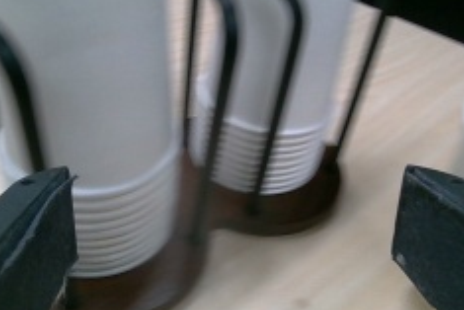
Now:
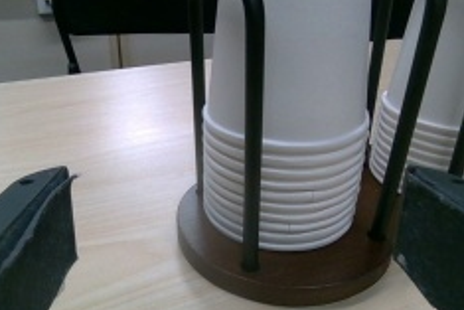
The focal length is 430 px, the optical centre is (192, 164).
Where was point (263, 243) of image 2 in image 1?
[82, 273]
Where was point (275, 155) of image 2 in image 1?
[80, 201]
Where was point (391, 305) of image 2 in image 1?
[207, 309]
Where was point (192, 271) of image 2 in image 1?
hidden
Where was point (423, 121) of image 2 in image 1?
[234, 121]
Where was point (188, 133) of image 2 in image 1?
hidden
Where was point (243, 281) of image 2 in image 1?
out of view
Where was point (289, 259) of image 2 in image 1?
[111, 285]
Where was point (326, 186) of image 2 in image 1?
[139, 218]
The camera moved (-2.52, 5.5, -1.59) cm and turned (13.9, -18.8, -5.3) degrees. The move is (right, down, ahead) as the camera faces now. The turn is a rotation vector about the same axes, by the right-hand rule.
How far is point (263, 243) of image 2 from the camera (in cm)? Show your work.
Same point in image 1: (82, 273)
Lens distortion: small
Corrected for the turn = (82, 273) rotated by (-13.9, 18.8, 5.3) degrees = (207, 383)
Shift in y = 383 - 243 = 140 px
Pixels from centre = 383 - 164 = 219 px
Depth = (focal length · move down - pixels from centre · move ahead) / shift = (430 · 5.5 - 219 · (-1.59)) / 140 = (2365 - (-348.21)) / 140 = 2713.21 / 140 = 19.4 cm
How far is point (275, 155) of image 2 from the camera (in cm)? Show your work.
Same point in image 1: (80, 201)
Lens distortion: small
Corrected for the turn = (80, 201) rotated by (-13.9, 18.8, 5.3) degrees = (214, 304)
Shift in y = 304 - 155 = 149 px
Pixels from centre = 304 - 164 = 140 px
Depth = (focal length · move down - pixels from centre · move ahead) / shift = (430 · 5.5 - 140 · (-1.59)) / 149 = (2365 - (-222.6)) / 149 = 2587.6 / 149 = 17.4 cm
